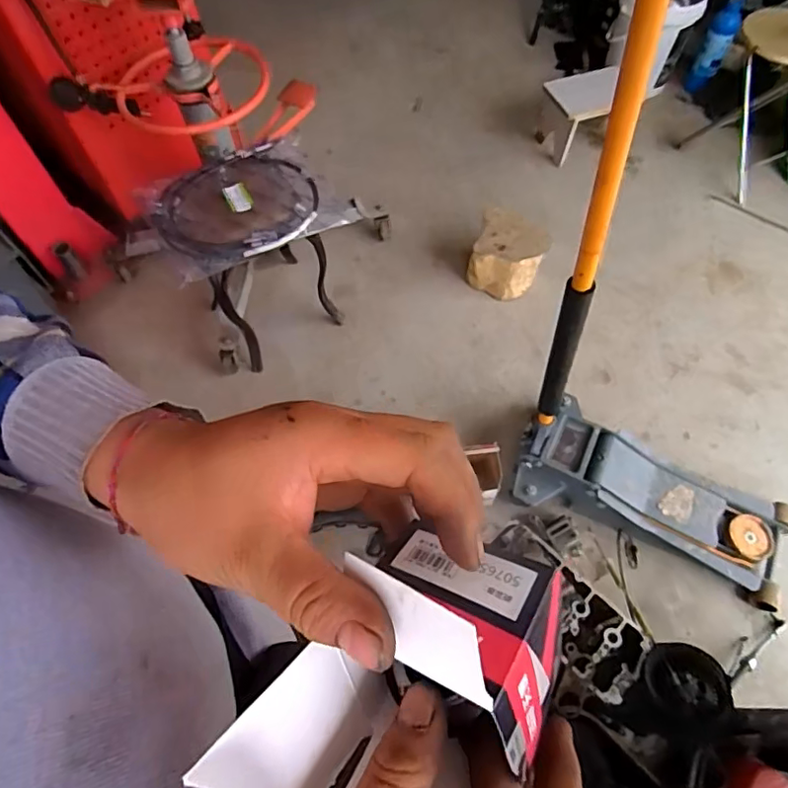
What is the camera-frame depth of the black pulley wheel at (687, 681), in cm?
109.6
